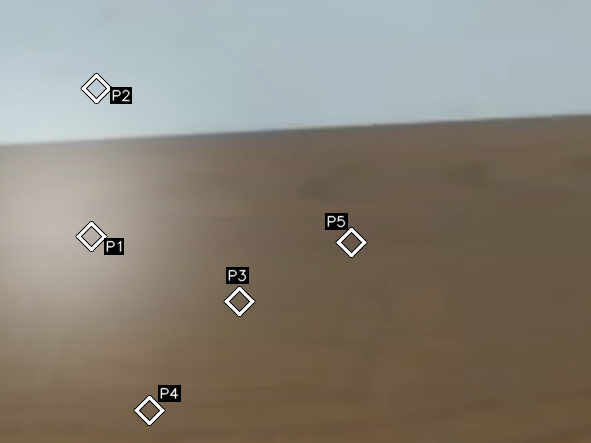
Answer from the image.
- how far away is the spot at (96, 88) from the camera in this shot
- 23.5 inches
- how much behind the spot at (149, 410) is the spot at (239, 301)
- 2.7 inches
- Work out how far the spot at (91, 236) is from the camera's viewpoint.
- 20.1 inches
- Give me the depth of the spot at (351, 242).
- 19.2 inches
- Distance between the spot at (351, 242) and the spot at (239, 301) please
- 3.0 inches
